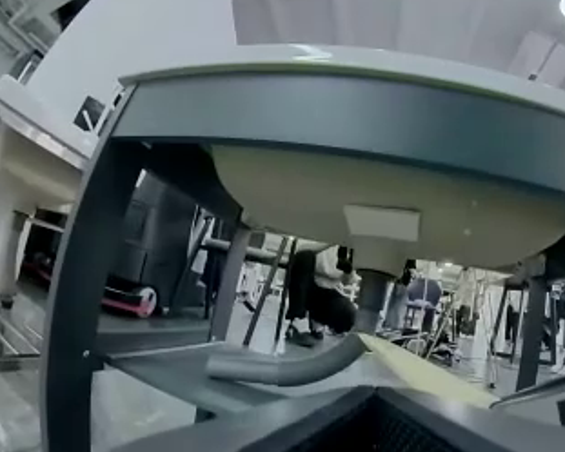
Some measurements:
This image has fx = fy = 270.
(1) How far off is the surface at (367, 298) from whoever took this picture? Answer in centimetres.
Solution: 34 centimetres
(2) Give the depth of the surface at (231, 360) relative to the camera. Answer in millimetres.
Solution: 352 millimetres
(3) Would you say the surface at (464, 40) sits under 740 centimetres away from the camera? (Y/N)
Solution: Y
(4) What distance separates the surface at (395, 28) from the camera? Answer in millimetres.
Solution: 4719 millimetres
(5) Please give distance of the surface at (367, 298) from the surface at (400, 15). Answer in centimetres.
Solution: 626 centimetres
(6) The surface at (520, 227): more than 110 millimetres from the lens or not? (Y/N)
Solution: Y
